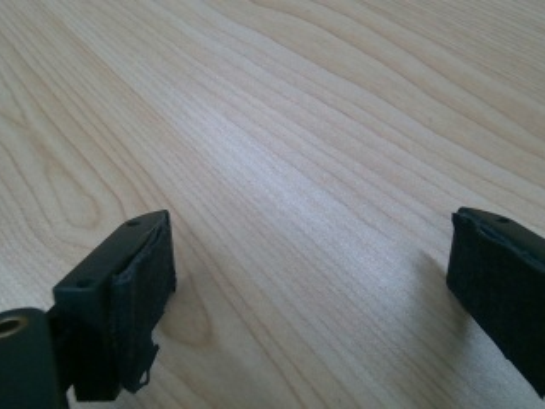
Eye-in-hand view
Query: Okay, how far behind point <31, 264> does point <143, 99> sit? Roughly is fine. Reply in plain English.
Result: Point <143, 99> is 3 cm farther back.
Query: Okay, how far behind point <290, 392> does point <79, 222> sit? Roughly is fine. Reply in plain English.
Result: Point <79, 222> is 2 cm farther back.
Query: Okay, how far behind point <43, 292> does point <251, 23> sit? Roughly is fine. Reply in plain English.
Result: Point <251, 23> is 6 cm farther back.
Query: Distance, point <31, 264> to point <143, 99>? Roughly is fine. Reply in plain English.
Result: Close to 7 cm.
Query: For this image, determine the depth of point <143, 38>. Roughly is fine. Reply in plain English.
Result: Roughly 16 cm.
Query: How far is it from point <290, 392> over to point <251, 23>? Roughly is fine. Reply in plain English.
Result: 14 cm or so.
